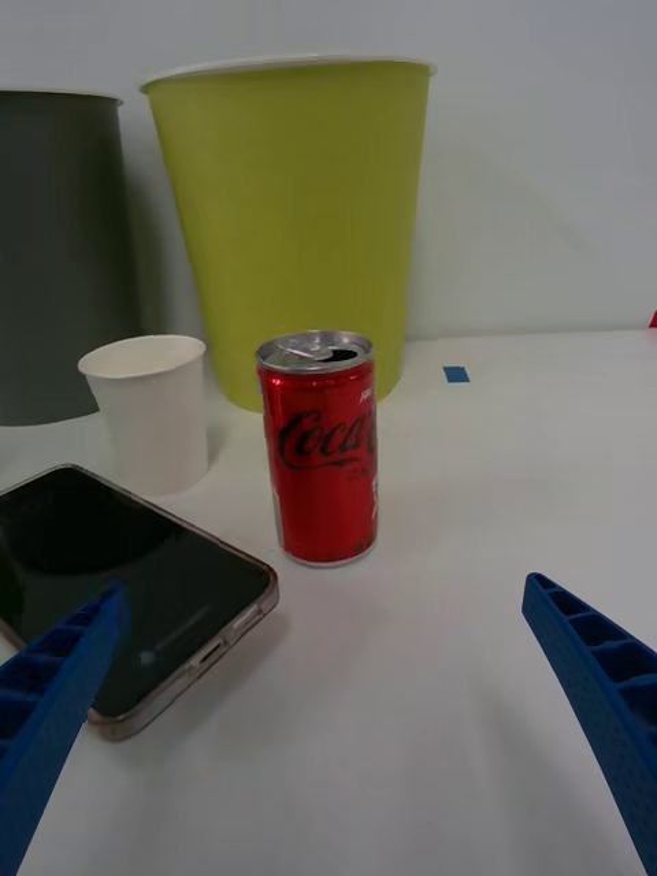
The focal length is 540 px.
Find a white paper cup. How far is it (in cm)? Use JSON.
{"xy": [151, 403], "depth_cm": 29.6}
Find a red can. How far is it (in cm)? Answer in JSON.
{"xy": [320, 405], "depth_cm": 21.9}
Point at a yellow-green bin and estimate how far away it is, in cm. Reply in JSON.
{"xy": [281, 196], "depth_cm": 33.2}
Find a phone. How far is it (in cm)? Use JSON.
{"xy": [185, 600], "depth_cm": 19.8}
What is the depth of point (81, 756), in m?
0.185
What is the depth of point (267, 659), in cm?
21.8
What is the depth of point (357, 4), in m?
0.439
